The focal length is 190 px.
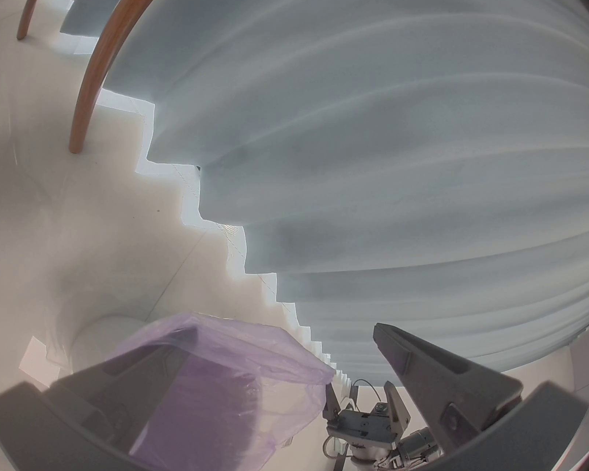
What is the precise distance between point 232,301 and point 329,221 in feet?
1.149

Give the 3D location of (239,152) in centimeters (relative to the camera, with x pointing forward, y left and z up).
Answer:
(37.1, 11.5, 17.7)

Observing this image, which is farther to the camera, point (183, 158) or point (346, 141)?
point (183, 158)

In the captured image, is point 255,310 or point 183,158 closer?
point 183,158

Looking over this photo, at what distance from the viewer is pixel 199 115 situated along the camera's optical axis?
0.785 feet

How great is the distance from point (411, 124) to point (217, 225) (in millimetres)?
499

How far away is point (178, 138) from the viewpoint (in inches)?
10.96

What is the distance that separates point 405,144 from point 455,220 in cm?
21.9

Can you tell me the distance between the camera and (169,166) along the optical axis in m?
0.387

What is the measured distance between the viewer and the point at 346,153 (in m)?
0.274

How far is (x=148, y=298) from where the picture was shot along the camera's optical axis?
29.8 cm

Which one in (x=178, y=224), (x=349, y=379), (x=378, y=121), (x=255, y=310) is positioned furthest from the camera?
(x=349, y=379)

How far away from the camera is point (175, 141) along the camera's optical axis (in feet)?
0.926

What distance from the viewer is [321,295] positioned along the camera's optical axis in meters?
0.595

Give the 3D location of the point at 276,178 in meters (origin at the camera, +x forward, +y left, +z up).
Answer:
(0.323, 0.030, 0.101)

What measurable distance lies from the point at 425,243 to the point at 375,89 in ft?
0.985

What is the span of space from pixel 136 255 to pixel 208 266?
7.30 inches

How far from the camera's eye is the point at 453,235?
1.056ft

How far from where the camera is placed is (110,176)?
25.6 cm

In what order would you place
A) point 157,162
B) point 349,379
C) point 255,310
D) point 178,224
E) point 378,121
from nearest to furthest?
point 378,121
point 157,162
point 178,224
point 255,310
point 349,379

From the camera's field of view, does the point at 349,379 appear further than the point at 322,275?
Yes

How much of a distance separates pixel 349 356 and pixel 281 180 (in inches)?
44.79

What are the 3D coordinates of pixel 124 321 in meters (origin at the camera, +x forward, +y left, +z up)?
(0.236, 0.295, -0.152)
